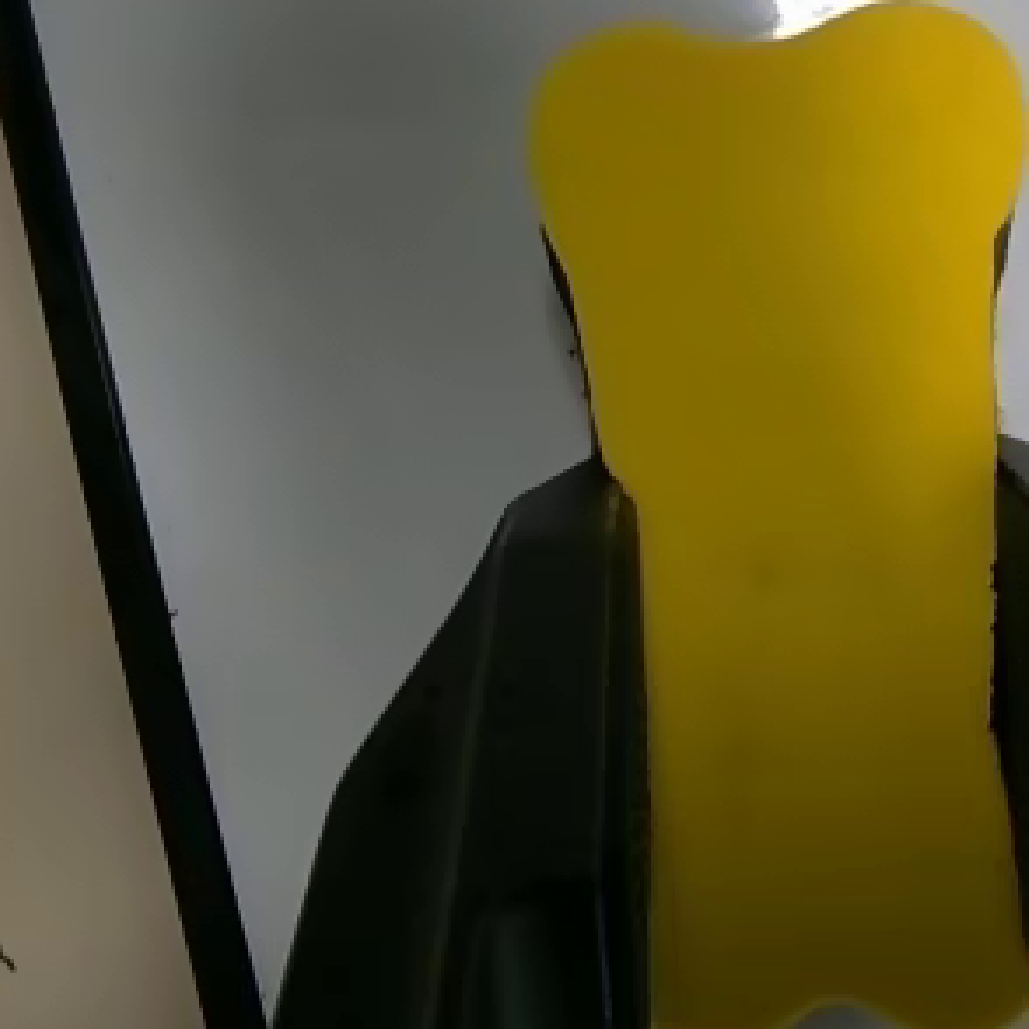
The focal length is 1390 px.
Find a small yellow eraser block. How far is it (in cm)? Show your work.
Location: (775, 218)
Opposite edges: (775, 45), (821, 1003)
Size in pixels = sqrt((821 - 775)**2 + (1003 - 45)**2) = 959 px
True size ~ 6.1 cm
Distance from the camera = focal length * true size / size in pixels = 1390 * 6.1 / 959 = 8.8 cm
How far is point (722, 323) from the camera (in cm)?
8.9
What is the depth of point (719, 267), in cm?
8.9
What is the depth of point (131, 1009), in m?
0.108
